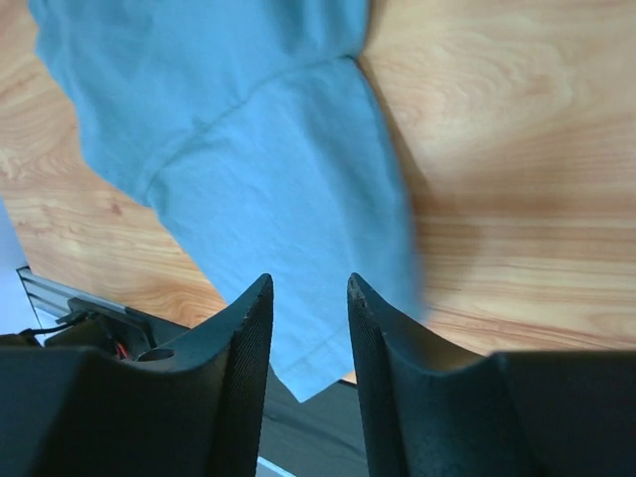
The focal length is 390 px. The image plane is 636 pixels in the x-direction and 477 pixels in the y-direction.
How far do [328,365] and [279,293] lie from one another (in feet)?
0.190

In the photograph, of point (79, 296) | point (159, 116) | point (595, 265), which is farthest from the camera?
point (79, 296)

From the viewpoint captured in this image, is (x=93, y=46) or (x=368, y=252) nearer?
(x=368, y=252)

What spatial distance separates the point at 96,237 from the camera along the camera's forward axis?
41.6cm

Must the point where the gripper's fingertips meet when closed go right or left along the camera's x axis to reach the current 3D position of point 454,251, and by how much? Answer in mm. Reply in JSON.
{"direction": "right", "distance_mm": 68}

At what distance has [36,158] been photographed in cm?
44.4

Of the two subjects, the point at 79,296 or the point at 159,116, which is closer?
the point at 159,116

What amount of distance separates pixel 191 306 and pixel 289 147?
0.196 meters

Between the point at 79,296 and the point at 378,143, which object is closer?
the point at 378,143

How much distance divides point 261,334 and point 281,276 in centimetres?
14.2

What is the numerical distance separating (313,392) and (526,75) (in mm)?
228

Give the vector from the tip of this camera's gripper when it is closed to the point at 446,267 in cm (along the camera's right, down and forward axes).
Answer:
(6.6, -0.5, 3.8)

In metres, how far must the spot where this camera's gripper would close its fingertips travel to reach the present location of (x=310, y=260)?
0.089

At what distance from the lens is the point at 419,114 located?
0.557ft

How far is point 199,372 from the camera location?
6.2 centimetres

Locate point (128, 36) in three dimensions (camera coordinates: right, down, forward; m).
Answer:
(-0.131, -0.142, 0.269)

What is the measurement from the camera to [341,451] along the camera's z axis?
0.921 ft

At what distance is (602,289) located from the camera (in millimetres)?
150

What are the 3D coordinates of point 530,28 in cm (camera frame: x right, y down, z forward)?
(7.8, -7.5, 13.7)

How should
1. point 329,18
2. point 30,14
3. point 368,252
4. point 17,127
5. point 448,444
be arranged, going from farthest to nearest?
point 17,127, point 30,14, point 368,252, point 329,18, point 448,444

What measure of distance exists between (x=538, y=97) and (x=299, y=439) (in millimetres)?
287

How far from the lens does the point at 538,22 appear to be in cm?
13.5

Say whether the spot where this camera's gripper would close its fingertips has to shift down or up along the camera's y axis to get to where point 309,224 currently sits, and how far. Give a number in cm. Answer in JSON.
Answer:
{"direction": "up", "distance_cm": 2.8}

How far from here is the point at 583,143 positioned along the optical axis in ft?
0.454

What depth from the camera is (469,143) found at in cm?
16.2

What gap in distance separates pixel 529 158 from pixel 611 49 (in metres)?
0.042

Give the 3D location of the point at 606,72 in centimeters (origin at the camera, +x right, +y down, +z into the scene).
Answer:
(9.9, -5.6, 12.8)
